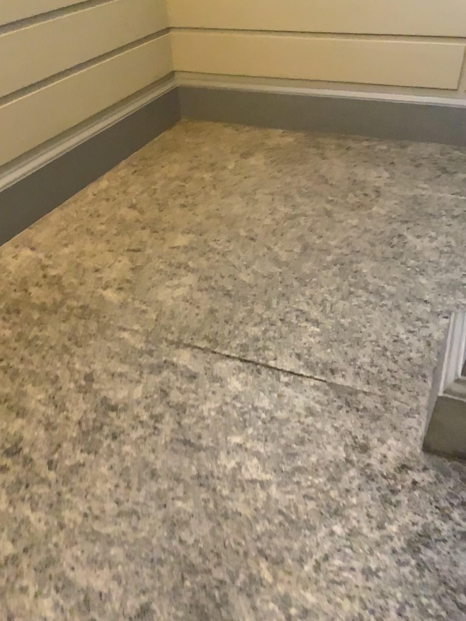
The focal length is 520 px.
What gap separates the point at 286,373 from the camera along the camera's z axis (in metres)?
1.90

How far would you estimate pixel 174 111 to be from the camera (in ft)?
13.3

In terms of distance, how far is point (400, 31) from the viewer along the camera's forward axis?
325 cm

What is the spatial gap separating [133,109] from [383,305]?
2.38 metres

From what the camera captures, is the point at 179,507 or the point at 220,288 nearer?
the point at 179,507

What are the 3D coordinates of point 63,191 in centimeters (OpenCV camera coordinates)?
(-101, -67, 307)

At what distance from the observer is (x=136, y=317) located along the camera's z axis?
2.20 metres

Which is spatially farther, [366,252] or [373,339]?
[366,252]

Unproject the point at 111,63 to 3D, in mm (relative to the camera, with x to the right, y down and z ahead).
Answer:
(-774, -1550, 3316)

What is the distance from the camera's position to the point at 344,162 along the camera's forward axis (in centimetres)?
337

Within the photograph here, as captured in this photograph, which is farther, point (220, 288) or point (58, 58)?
point (58, 58)

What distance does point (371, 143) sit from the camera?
361cm

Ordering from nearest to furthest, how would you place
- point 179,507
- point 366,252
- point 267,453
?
point 179,507, point 267,453, point 366,252

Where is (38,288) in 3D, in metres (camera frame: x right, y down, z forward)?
(-0.91, -0.07, 2.42)

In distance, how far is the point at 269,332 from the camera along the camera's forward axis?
2078 millimetres

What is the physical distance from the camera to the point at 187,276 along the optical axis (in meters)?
2.43

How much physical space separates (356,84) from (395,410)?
260 cm

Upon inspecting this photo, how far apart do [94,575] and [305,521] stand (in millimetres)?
584

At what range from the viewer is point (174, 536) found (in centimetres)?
143

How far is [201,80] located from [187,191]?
1.29 metres

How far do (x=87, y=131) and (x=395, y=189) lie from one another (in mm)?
1912

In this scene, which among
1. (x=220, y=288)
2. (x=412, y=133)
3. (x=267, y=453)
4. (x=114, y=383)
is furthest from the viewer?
(x=412, y=133)

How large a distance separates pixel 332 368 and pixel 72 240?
63.0 inches
